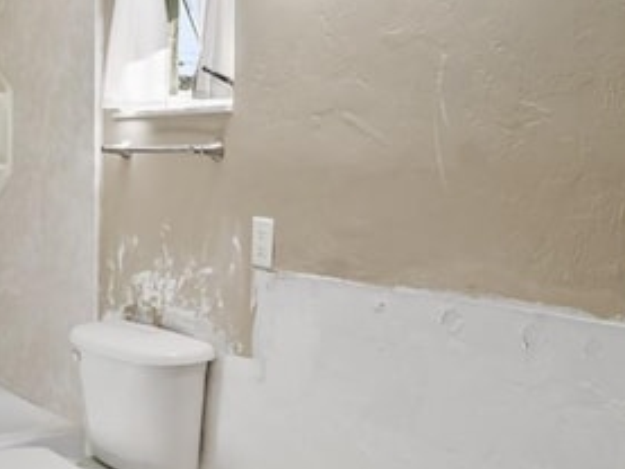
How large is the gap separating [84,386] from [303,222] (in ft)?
2.90

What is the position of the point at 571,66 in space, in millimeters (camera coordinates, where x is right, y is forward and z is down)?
(449, 1643, -298)

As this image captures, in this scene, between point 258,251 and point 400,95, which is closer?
point 400,95

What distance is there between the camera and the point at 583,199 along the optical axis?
165cm

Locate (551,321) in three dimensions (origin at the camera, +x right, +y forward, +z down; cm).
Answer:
(42, 170, 15)

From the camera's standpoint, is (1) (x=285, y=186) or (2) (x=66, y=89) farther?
(2) (x=66, y=89)

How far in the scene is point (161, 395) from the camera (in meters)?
2.38

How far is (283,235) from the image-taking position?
2.21m

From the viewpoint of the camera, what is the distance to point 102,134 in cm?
282

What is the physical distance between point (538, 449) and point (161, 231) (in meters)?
1.27

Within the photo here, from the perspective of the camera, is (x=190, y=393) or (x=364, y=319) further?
(x=190, y=393)

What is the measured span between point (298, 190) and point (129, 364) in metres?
0.68

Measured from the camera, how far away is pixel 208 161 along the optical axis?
243 centimetres

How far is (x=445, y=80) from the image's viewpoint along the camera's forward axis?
184cm

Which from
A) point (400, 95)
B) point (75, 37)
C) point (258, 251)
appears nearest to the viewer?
point (400, 95)

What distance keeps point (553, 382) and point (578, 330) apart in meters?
0.11

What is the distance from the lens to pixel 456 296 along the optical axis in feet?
6.05

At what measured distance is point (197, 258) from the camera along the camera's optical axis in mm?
2476

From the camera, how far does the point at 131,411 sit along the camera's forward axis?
2.41m

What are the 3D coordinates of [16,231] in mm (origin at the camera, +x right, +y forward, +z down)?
(-1134, 3324, -9)

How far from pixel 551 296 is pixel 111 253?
1.54 metres

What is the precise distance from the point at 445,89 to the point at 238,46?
677 millimetres

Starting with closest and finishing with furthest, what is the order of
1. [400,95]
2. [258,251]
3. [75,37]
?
1. [400,95]
2. [258,251]
3. [75,37]
